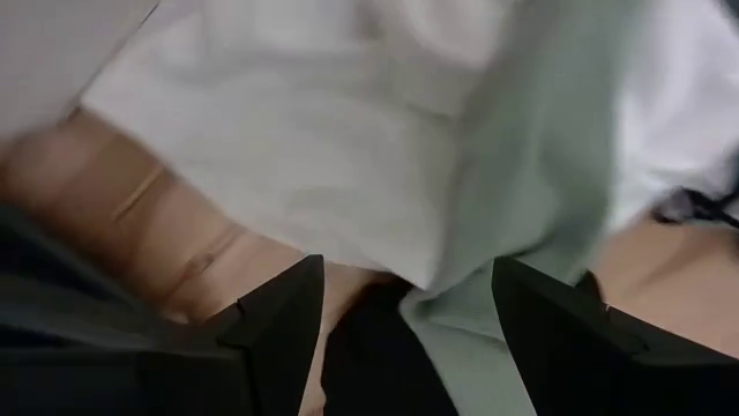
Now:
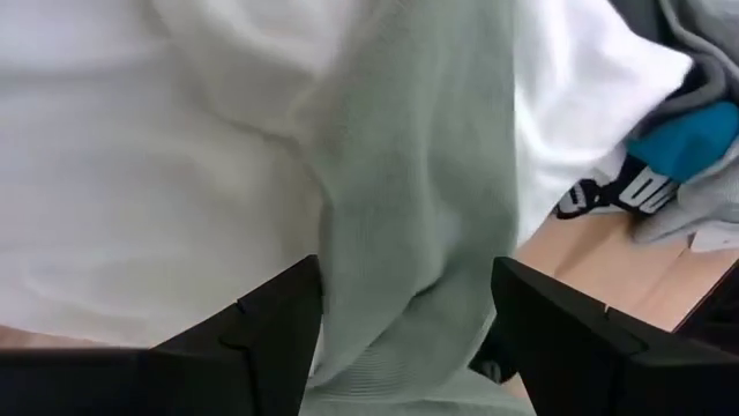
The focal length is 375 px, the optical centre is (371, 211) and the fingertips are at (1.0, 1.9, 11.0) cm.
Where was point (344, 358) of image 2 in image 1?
[450, 281]
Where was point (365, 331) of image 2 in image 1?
[468, 263]
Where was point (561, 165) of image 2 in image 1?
[663, 170]
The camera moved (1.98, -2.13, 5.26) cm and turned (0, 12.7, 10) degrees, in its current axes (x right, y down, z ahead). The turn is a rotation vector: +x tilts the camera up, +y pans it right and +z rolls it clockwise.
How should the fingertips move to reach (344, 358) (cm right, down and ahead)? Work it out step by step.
Same point in image 1: (450, 281)
Lens distortion: small
With the camera's turn undone = (450, 281) rotated by (0, -12.7, -10) degrees = (377, 272)
Parallax in y = 272 − 358 = -86 px
Pixels from centre = 272 − 211 = 61 px
Depth = (focal length × move down − pixels from centre × move ahead) ÷ parallax = (375 × (-2.13) − 61 × 5.26) ÷ (-86) = (-798.75 − 320.86) ÷ (-86) = -1119.61 ÷ (-86) = 13.0 cm
Right of the camera = (x − centre x) × depth ÷ focal length = (344 − 371) × 13.0 ÷ 375 = -0.9 cm
Down from the camera = (y − centre y) × depth ÷ focal length = (358 − 211) × 13.0 ÷ 375 = 5.1 cm
From the fingertips = (right, down, depth) − fingertips = (-0.9, 5.1, 13.0) − (1.0, 1.9, 11.0) = (-1.9, 3.2, 2.0) cm
Between the fingers? no
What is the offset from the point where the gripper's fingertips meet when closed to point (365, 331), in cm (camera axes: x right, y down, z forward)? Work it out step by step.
Same point in image 1: (468, 263)
Lens distortion: small
With the camera's turn undone = (468, 263) rotated by (0, -12.7, -10) degrees = (390, 251)
Parallax in y = 251 − 331 = -80 px
Pixels from centre = 251 − 211 = 40 px
Depth = (focal length × move down − pixels from centre × move ahead) ÷ parallax = (375 × (-2.13) − 40 × 5.26) ÷ (-80) = (-798.75 − 210.4) ÷ (-80) = -1009.15 ÷ (-80) = 12.6 cm
Right of the camera = (x − centre x) × depth ÷ focal length = (365 − 371) × 12.6 ÷ 375 = -0.2 cm
Down from the camera = (y − centre y) × depth ÷ focal length = (331 − 211) × 12.6 ÷ 375 = 4.0 cm
From the fingertips = (right, down, depth) − fingertips = (-0.2, 4.0, 12.6) − (1.0, 1.9, 11.0) = (-1.2, 2.1, 1.6) cm
Between the fingers? no
